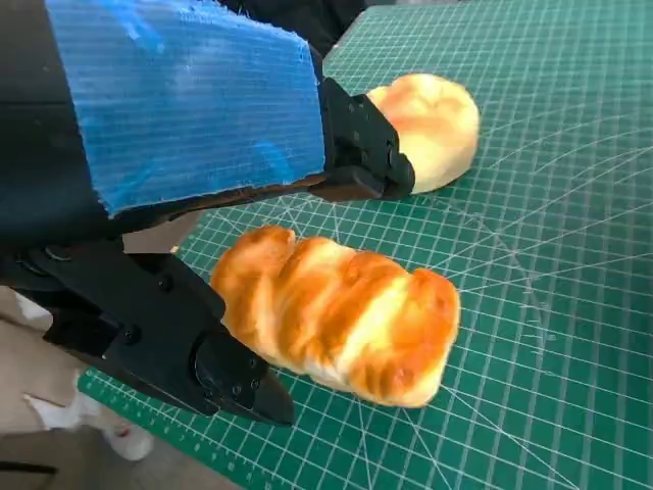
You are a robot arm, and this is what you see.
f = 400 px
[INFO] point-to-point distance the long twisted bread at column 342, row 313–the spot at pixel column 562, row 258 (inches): 4.6
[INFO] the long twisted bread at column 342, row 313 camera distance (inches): 6.0
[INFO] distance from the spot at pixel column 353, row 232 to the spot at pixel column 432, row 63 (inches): 7.3
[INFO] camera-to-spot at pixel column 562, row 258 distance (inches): 7.5
